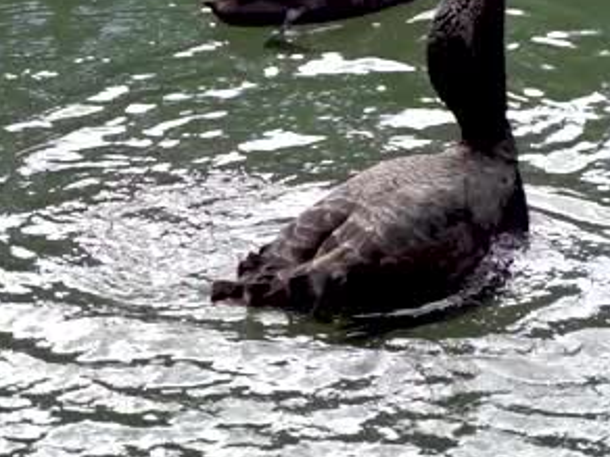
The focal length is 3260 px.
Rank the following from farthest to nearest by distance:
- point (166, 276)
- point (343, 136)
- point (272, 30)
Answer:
point (272, 30) → point (343, 136) → point (166, 276)

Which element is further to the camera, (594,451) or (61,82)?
(61,82)

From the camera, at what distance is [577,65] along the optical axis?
18027 millimetres

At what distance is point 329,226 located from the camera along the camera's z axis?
12833 millimetres

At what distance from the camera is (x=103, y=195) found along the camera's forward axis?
1510cm

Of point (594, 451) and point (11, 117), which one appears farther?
point (11, 117)

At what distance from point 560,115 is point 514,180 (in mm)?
2766

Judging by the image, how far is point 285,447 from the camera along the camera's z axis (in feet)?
36.4

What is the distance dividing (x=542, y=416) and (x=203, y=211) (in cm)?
359

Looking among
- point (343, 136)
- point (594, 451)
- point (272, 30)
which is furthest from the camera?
point (272, 30)

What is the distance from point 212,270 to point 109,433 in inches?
92.1

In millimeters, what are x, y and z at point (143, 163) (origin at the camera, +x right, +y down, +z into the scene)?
(-781, -313, 15751)

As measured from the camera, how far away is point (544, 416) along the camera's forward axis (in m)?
11.5

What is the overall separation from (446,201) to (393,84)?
469 cm

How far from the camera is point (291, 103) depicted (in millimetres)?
17317

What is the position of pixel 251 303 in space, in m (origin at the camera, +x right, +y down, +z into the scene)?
(-0.20, 0.29, 12.48)

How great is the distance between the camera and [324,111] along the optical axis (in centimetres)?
1709

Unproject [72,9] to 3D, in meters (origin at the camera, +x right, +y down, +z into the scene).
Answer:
(-1.42, -1.33, 19.85)

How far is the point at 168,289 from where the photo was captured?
1328 centimetres

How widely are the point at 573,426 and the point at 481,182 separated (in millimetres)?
2567

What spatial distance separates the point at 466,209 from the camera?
43.8 ft

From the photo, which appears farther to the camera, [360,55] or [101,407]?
[360,55]

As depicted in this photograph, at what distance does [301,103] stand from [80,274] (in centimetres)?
396
